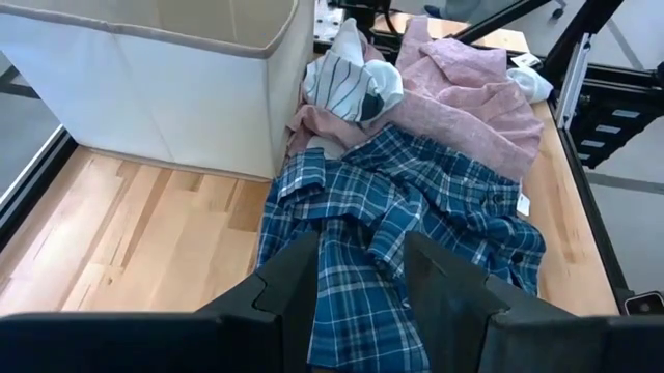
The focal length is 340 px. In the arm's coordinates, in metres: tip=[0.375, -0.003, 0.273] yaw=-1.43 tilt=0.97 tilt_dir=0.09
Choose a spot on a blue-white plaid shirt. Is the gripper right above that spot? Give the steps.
Blue-white plaid shirt: pixel (405, 222)
Spot straight below the gripper: (329, 362)
Error right in the picture ≈ 0.077 m
Error up in the picture ≈ 0.129 m
Picture right, in the arm's axes = (cos(yaw), sin(yaw)) = (cos(-1.43), sin(-1.43)) = (0.140, -0.990)
Picture up, in the arm's axes = (-sin(yaw), cos(yaw)) = (0.990, 0.140)
Move = error right · picture right + error up · picture up = 0.077 · (0.140, -0.990) + 0.129 · (0.990, 0.140) = (0.138, -0.058) m
Target = tip + move = (0.375, -0.003) + (0.138, -0.058) = (0.513, -0.061) m
Distance to move = √(0.138² + (-0.058)²) = 0.150 m
Lined up (within 0.02 m)? 0.150 ≥ 0.02, so no
